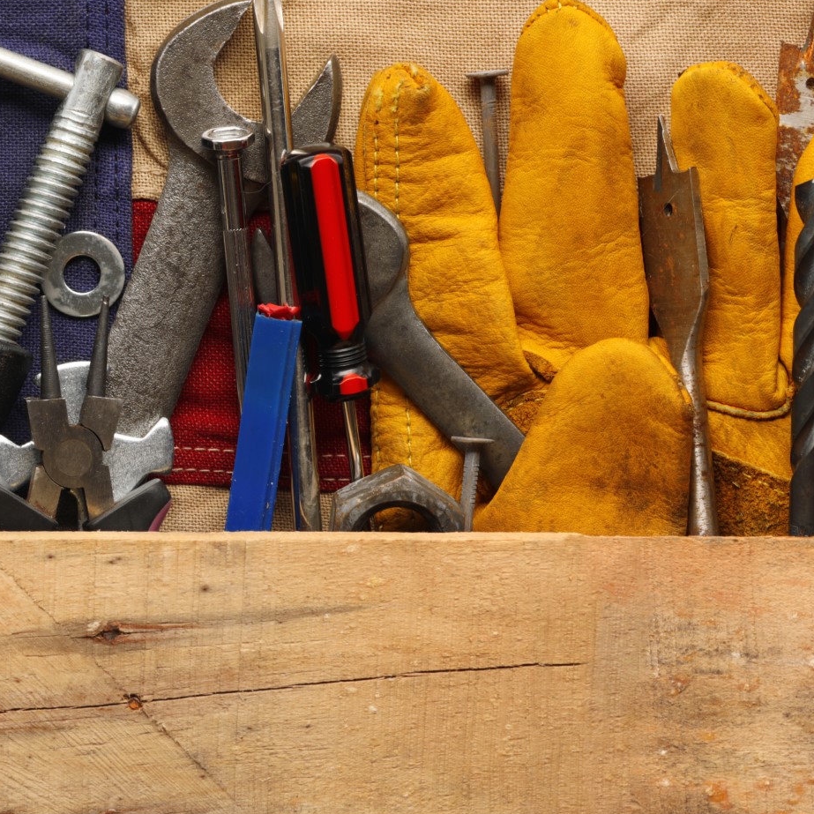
Estimate how far from the lens the yellow leather work glove at (534, 287) is.
[A] 20cm [B] 39cm
[B] 39cm
What's the grasp width for the yellow leather work glove at (534, 287)?
[A] 22cm [B] 6cm [C] 11cm
[C] 11cm
